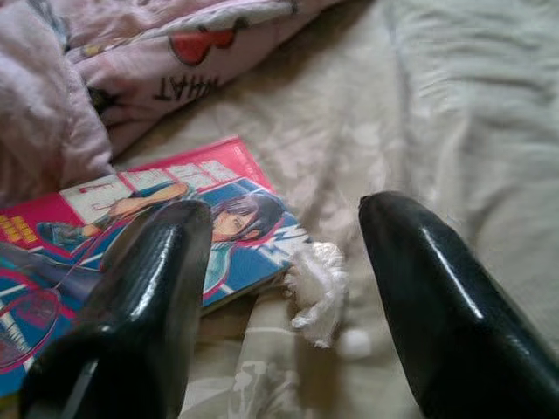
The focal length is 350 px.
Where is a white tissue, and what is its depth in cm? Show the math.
Location: (317, 278)
Opposite edges: (315, 243), (315, 345)
Size in the image = 345 − 243 = 102 px
True size ≈ 6.9 cm
Distance from the camera = focal length × true size / size in the image = 350 × 6.9 / 102 = 23.7 cm
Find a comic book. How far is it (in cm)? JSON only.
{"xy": [58, 237], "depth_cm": 26.5}
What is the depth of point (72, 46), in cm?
38.4
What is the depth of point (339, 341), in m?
0.221
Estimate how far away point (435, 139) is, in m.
0.326
